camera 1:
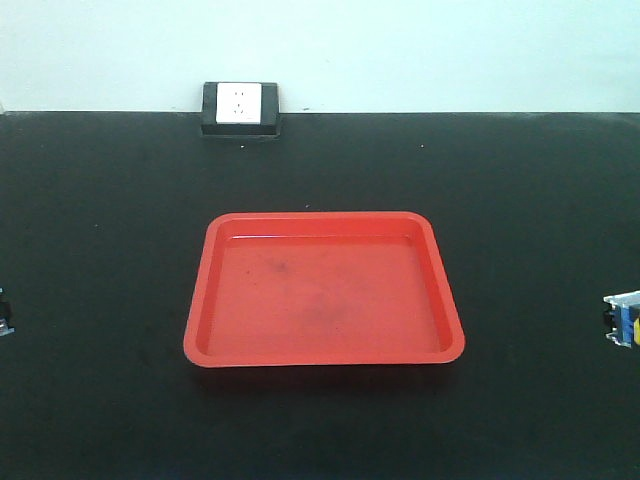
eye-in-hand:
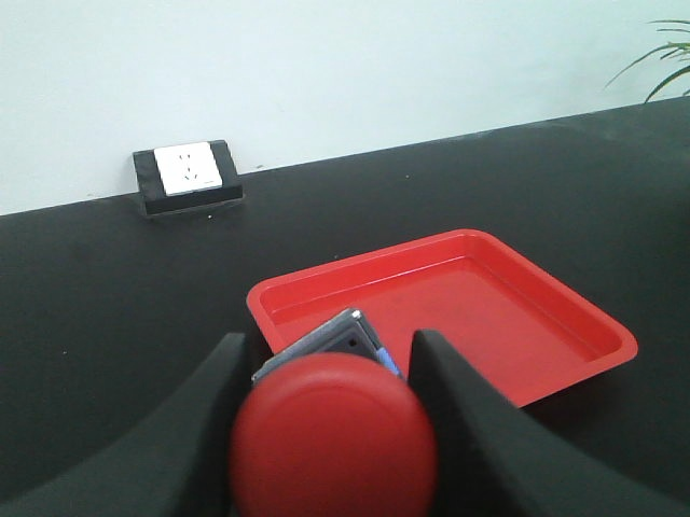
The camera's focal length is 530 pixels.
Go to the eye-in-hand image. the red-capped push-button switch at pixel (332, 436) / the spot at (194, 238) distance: 691 mm
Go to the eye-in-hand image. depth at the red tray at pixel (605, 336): 537 mm
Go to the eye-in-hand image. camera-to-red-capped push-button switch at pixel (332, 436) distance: 80 mm
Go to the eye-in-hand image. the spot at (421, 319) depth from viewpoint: 589 mm
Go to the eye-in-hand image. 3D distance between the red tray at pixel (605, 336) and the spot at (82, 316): 557 mm
